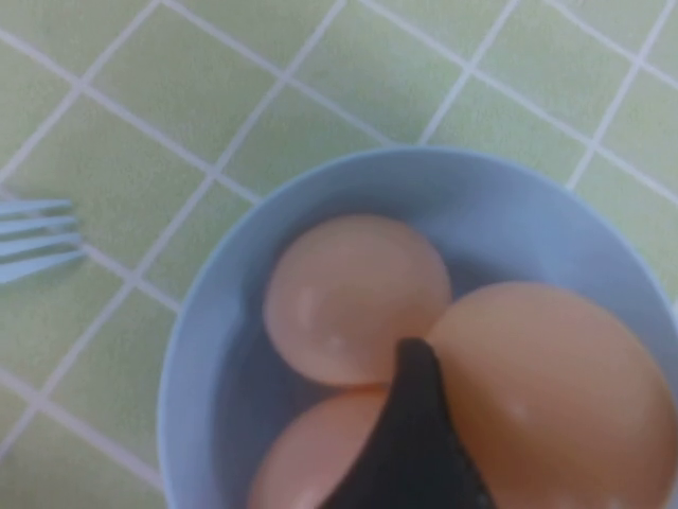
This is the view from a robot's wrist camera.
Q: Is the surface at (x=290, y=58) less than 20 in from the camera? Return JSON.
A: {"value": true}
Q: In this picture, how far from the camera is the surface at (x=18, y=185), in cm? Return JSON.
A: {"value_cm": 18.5}
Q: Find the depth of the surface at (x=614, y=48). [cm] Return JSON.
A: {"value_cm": 21.7}
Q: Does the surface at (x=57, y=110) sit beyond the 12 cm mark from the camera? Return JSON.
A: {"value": true}
